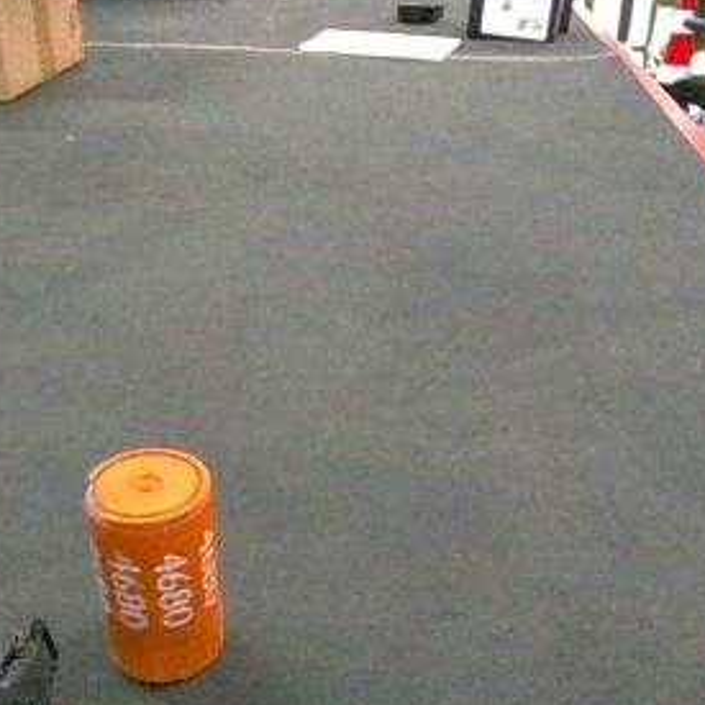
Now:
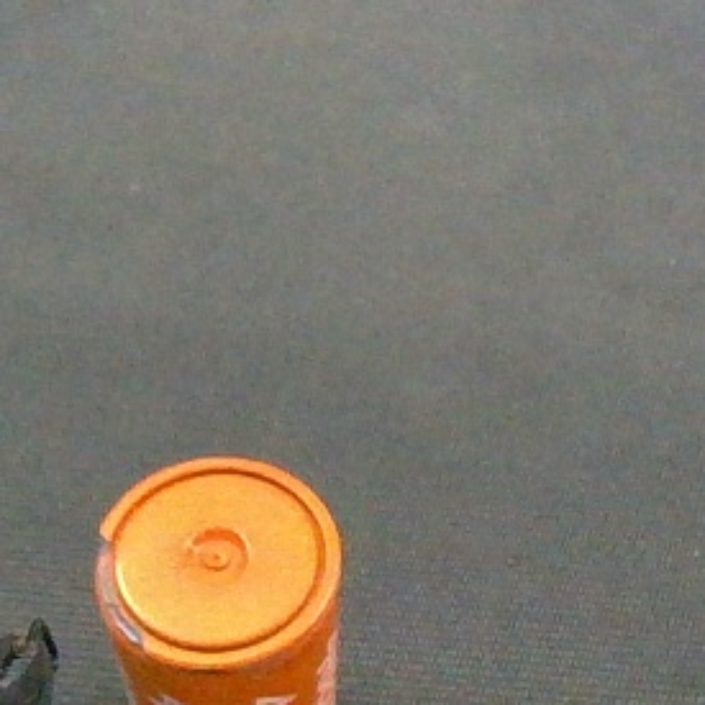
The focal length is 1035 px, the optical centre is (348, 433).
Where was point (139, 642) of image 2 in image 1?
[104, 516]
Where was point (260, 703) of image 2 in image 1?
[167, 559]
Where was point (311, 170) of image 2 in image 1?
[234, 369]
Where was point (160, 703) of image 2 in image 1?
[115, 564]
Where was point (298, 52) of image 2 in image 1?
[231, 304]
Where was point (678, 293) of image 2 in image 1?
[469, 427]
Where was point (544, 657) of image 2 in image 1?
[355, 605]
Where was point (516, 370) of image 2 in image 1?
[356, 469]
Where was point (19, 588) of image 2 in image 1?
[36, 579]
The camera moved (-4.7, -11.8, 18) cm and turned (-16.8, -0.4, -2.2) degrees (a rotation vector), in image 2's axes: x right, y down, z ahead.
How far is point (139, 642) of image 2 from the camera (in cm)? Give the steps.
In image 1: (104, 516)
Lens distortion: small
Without the rotation = (104, 516) rotated by (16.8, 0.4, 2.2) degrees = (109, 199)
Parallax in y = 199 - 642 = -443 px
Pixels from centre = 199 - 433 = -234 px
Depth = (focal length × move down - pixels from centre × move ahead) / parallax = (1035 × (-11.8) - (-234) × 18) / (-443) = (-12213 - (-4212)) / (-443) = -8001 / (-443) = 18.1 cm
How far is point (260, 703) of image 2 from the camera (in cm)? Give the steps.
In image 1: (167, 559)
Lens distortion: small
Without the rotation = (167, 559) rotated by (16.8, 0.4, 2.2) degrees = (174, 246)
Parallax in y = 246 - 703 = -457 px
Pixels from centre = 246 - 433 = -187 px
Depth = (focal length × move down - pixels from centre × move ahead) / parallax = (1035 × (-11.8) - (-187) × 18) / (-457) = (-12213 - (-3366)) / (-457) = -8847 / (-457) = 19.4 cm
